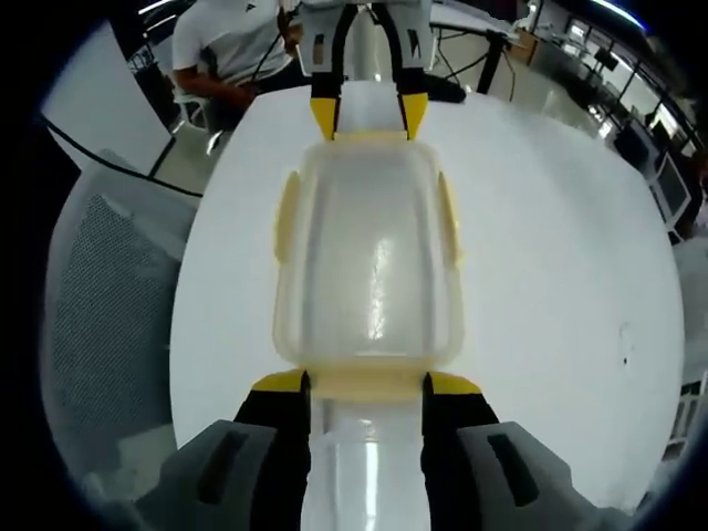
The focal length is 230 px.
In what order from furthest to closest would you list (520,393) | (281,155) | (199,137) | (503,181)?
(199,137), (281,155), (503,181), (520,393)

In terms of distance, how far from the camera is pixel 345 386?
0.113 metres

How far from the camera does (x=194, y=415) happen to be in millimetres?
159

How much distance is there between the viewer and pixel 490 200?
22.7 cm

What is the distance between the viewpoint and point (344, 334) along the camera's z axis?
0.179 m

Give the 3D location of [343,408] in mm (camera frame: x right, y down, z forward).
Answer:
(-16, 114, 166)

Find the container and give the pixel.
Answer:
[368,266]

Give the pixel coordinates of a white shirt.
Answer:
(227, 51)

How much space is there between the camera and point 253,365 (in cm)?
17.9

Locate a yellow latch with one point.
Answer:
(287, 216)

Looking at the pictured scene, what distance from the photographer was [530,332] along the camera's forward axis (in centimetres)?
17.9

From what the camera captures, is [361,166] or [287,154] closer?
[361,166]

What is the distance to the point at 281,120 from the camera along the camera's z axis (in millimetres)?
290

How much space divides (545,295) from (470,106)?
322mm

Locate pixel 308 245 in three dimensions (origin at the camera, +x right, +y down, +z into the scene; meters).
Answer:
(-0.048, -0.020, 0.198)

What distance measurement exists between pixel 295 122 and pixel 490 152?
27.8cm

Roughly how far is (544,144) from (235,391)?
55.3 centimetres

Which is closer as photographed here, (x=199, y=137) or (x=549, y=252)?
(x=549, y=252)

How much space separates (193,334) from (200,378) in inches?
1.83

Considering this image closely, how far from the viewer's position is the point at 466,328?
0.604ft
